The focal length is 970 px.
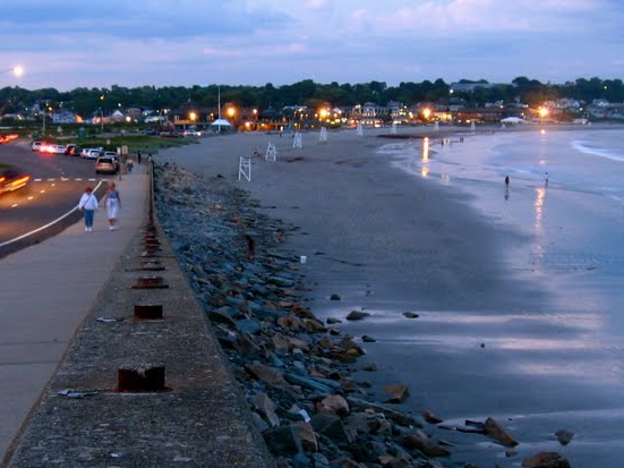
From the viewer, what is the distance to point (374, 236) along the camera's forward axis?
31218 mm

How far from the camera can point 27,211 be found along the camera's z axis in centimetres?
3385

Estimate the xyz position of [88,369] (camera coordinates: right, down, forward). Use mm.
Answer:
(-1603, 979, 7110)

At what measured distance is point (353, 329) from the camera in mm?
17142

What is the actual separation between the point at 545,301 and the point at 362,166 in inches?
2069

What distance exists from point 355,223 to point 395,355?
19.8m

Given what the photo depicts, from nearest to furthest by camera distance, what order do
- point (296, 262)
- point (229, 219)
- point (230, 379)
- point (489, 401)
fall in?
1. point (230, 379)
2. point (489, 401)
3. point (296, 262)
4. point (229, 219)

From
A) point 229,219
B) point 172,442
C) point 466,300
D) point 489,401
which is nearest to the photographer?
point 172,442

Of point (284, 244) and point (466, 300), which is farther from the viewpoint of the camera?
point (284, 244)

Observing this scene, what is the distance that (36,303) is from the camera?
14063 mm

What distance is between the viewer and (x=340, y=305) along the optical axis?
64.2 feet

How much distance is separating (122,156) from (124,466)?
60274 mm

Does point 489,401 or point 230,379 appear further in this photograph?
point 489,401

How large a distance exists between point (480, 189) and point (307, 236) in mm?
21435

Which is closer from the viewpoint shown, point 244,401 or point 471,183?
point 244,401

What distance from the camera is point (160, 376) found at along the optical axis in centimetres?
654

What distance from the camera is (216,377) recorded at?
6.88 m

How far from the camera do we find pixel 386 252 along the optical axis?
2755 centimetres

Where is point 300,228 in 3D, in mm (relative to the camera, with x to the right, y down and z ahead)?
(-383, -194, 33450)

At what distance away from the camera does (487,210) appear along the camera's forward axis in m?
39.9

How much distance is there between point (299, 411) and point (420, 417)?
2688 mm

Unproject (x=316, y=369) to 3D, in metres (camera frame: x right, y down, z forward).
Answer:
(0.06, 1.80, 12.94)

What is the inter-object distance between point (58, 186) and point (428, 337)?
33.6m
